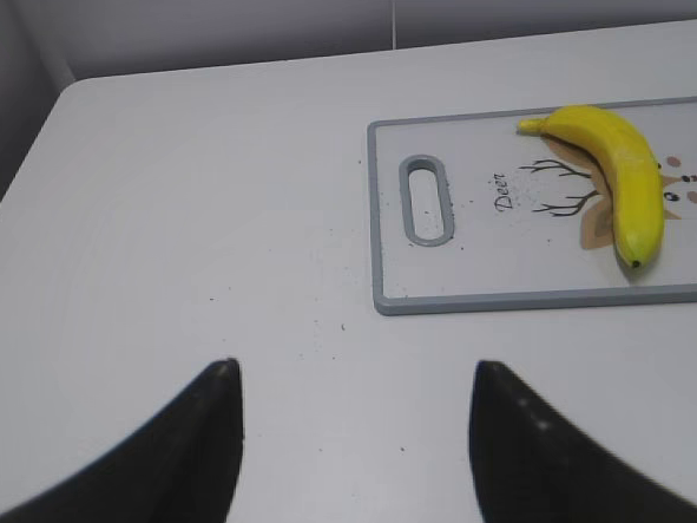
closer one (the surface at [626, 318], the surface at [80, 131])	the surface at [626, 318]
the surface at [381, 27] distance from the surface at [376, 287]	37.8 cm
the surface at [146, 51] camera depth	70.0 cm
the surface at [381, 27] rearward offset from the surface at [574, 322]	27.0 cm
